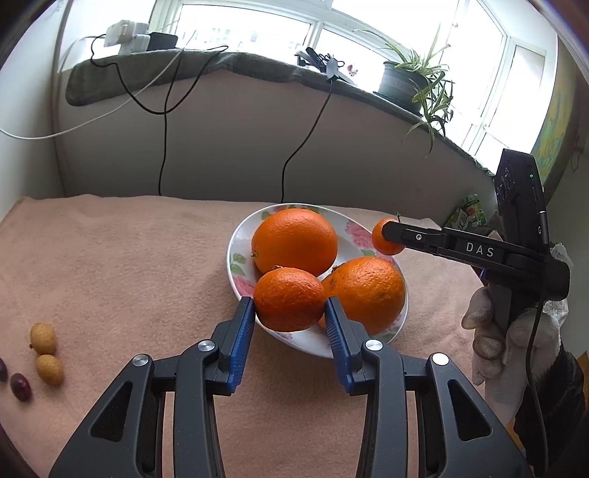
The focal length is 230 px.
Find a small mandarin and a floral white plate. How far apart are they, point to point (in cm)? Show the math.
Small mandarin: pixel (289, 298), depth ≈ 10.8 cm
Floral white plate: pixel (239, 257), depth ≈ 18.8 cm
Offset in the image plane ≈ 4.5 cm
Depth offset = 18.8 − 10.8 = 8.0 cm
Distance = √(offset in the image plane² + depth offset²) = √(4.5² + 8.0²) = 9.2 cm
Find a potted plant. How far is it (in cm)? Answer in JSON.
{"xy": [405, 81], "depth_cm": 37.8}
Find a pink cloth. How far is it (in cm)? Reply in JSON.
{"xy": [129, 265], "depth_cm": 17.4}
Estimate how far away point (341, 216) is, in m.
0.27
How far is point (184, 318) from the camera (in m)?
0.16
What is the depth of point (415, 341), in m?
0.20
